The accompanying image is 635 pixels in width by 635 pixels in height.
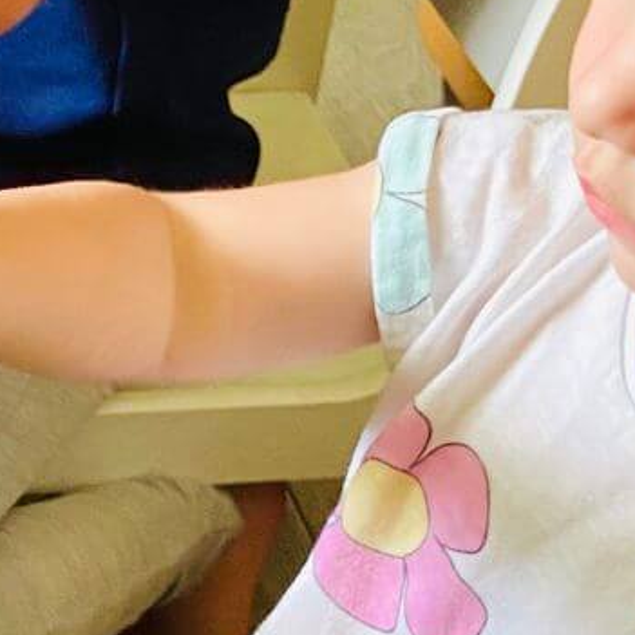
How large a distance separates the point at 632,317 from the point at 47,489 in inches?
17.9

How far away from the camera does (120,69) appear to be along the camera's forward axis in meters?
0.99

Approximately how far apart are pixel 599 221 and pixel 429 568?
6.4 inches

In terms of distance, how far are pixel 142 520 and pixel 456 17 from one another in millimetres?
364

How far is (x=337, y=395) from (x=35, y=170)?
25cm

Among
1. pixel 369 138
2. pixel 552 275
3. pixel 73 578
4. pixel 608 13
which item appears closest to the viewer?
pixel 608 13

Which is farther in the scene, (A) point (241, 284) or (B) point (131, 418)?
(B) point (131, 418)

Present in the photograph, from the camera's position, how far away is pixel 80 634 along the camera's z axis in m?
0.97

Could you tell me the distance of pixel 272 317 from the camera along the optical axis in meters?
0.73

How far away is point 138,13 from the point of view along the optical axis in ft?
3.24

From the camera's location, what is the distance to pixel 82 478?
1.04 m

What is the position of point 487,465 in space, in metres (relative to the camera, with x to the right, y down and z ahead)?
(0.07, 0.06, 0.71)

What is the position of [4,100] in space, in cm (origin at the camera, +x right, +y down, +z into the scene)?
(-18, -12, 99)

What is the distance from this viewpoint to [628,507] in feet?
2.20

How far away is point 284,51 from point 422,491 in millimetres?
841

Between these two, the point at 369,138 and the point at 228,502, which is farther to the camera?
the point at 369,138

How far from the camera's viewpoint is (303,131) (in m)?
1.36

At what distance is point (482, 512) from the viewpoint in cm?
71

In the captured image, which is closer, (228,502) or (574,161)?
(574,161)

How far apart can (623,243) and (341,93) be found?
1300 millimetres

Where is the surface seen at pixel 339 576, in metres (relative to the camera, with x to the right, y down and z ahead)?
(0.01, 0.11, 0.74)

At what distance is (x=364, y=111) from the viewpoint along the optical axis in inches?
71.6

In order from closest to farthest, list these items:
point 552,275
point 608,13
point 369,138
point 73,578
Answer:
point 608,13
point 552,275
point 73,578
point 369,138
